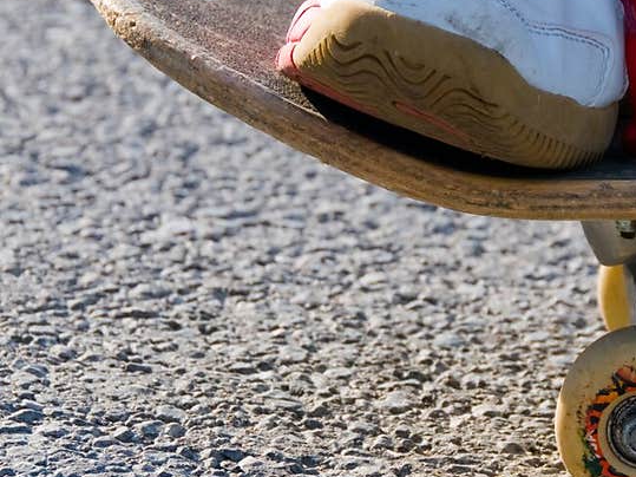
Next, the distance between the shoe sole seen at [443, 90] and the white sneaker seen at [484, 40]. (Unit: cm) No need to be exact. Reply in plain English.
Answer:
A straight line from the shoe sole seen at [443, 90] to the white sneaker seen at [484, 40] would be 2 centimetres long.
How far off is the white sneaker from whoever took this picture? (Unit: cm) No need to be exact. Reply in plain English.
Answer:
From the viewpoint of this photo, the white sneaker is 76 centimetres away.
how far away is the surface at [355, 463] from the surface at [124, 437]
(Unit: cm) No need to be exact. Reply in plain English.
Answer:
The distance of the surface at [124, 437] from the surface at [355, 463] is about 7 centimetres.
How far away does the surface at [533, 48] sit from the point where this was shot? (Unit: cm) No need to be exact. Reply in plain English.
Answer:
As far as I can tell, the surface at [533, 48] is 77 centimetres from the camera.
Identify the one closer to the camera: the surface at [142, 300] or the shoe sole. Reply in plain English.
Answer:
Weighing the surface at [142, 300] against the shoe sole for camera distance, the nearer is the shoe sole.
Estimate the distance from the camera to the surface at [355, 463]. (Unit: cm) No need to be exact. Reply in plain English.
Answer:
The depth at the surface at [355, 463] is 84 centimetres.
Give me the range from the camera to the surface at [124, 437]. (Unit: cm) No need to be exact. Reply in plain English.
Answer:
The surface at [124, 437] has a depth from the camera of 84 centimetres.
